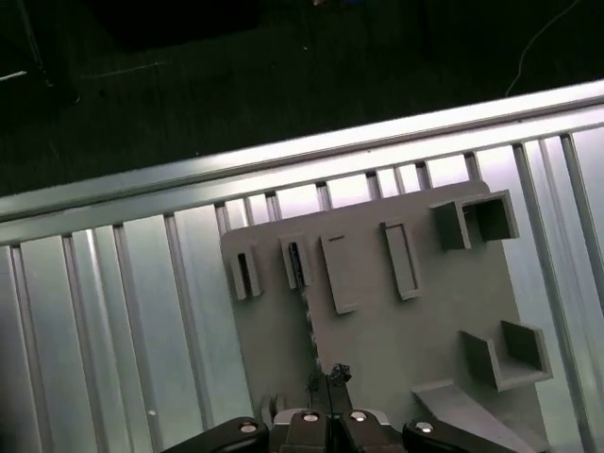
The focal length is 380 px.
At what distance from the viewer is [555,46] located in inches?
45.93

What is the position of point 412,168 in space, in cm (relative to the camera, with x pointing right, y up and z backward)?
(8.7, 4.9, -29.0)

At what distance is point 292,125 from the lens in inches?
43.85

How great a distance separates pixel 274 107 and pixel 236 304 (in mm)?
941

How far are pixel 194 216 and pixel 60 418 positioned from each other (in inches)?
7.06

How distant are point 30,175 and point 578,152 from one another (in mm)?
1307

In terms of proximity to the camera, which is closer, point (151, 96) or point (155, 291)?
point (155, 291)

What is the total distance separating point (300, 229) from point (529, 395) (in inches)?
8.32

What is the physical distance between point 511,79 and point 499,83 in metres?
0.040

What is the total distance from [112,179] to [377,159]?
0.666 feet

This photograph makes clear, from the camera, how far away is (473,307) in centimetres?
27.8

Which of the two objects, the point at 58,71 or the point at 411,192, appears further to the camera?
the point at 58,71

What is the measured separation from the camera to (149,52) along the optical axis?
111.5cm

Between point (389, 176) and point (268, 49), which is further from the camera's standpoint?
point (268, 49)

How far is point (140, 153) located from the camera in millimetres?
1101

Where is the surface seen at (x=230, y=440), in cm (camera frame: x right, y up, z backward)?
(-1.9, -5.5, -9.8)

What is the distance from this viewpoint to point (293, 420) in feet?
0.367

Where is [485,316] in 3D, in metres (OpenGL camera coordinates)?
(0.138, -0.063, -0.277)

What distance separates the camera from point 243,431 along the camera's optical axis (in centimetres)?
10.3

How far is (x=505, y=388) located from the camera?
23.7 centimetres

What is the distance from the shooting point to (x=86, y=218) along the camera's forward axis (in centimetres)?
28.3
